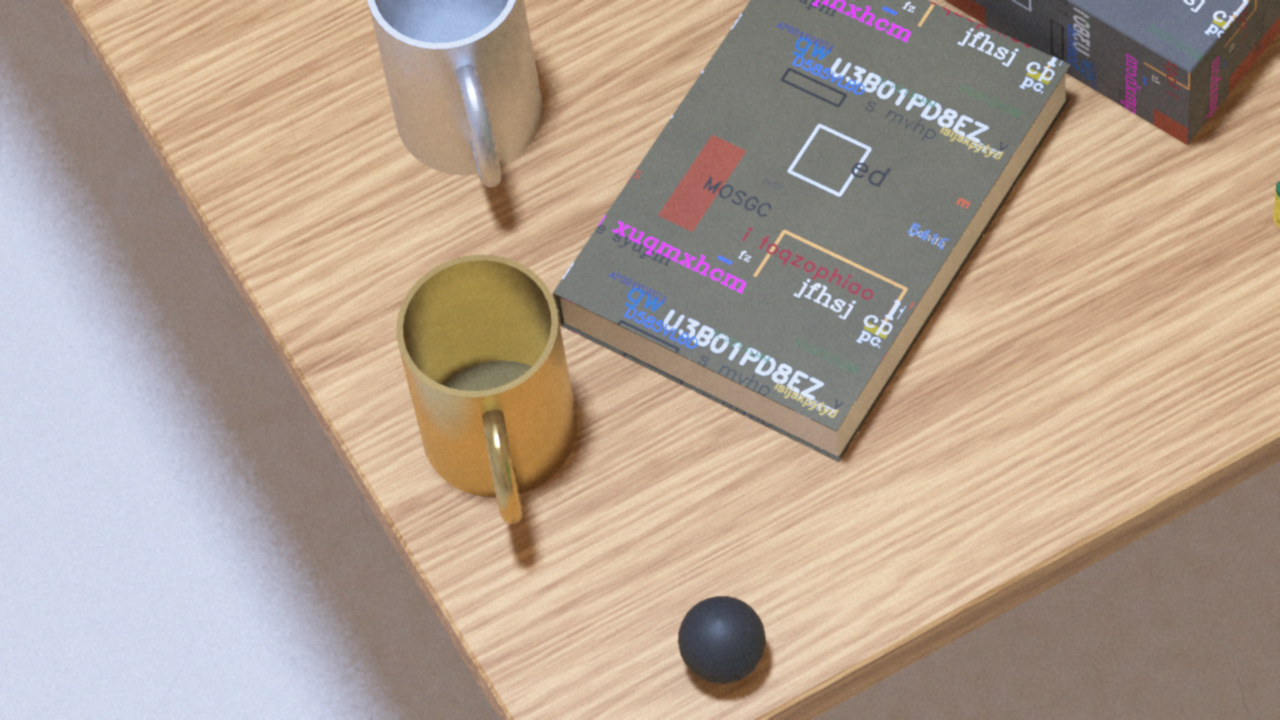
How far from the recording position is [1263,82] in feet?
7.690

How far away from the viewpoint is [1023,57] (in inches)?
91.48

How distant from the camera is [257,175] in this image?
2362 millimetres

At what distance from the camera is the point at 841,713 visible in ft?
9.539

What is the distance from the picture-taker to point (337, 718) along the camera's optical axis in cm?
293.1

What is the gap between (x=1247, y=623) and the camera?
2.915 meters

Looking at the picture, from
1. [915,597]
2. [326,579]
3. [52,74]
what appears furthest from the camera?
[52,74]

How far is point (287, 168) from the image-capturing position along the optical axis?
7.751ft

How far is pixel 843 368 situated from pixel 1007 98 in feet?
0.536

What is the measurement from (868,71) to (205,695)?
31.39 inches

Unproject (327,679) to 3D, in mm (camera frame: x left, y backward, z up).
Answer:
(188, -2944, -193)

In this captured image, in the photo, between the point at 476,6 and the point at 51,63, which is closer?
the point at 476,6

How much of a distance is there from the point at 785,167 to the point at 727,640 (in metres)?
0.250

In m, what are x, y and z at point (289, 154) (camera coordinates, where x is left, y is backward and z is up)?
(0.170, -2.366, 0.100)

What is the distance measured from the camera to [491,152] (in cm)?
227.2

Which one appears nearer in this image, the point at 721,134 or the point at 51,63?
the point at 721,134

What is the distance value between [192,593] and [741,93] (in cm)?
77.6
